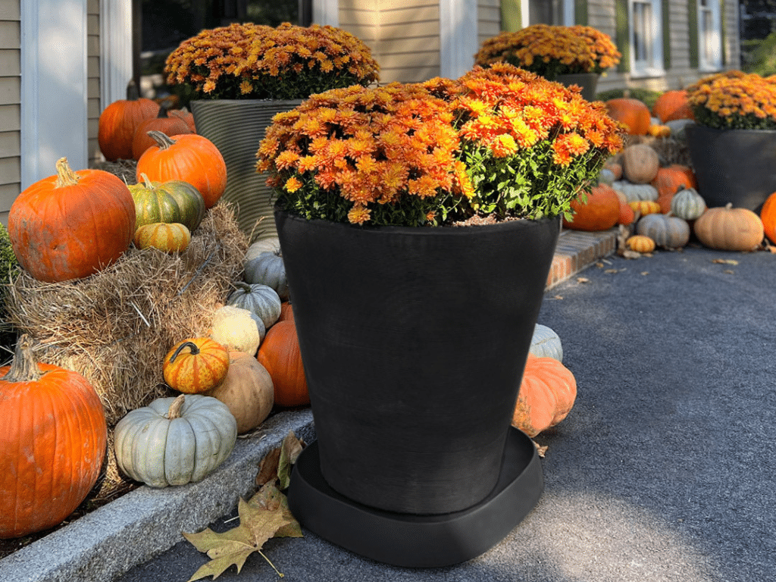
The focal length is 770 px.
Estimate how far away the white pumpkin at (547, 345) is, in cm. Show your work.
Endpoints: (529, 347), (562, 354)
Actual size ≈ 13.8 cm
Apparent size = √((562 - 529)² + (354 - 347)²) = 34 px
Distance = focal length × actual size / apparent size = 770 × 13.8 / 34 = 312.5 cm
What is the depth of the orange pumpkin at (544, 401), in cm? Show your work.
Endpoints: (552, 358), (531, 437)
Actual size ≈ 28.9 cm
Apparent size = √((552 - 531)² + (437 - 358)²) = 82 px
Distance = focal length × actual size / apparent size = 770 × 28.9 / 82 = 271.4 cm
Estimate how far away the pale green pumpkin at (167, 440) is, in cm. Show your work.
Endpoints: (114, 440), (236, 440)
Actual size ≈ 34.9 cm
Apparent size = 236 - 114 = 122 px
Distance = focal length × actual size / apparent size = 770 × 34.9 / 122 = 220.3 cm
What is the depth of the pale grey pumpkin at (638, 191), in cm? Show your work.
Endpoints: (612, 187), (658, 195)
Actual size ≈ 38.5 cm
Apparent size = √((658 - 612)² + (195 - 187)²) = 47 px
Distance = focal length × actual size / apparent size = 770 × 38.5 / 47 = 630.7 cm
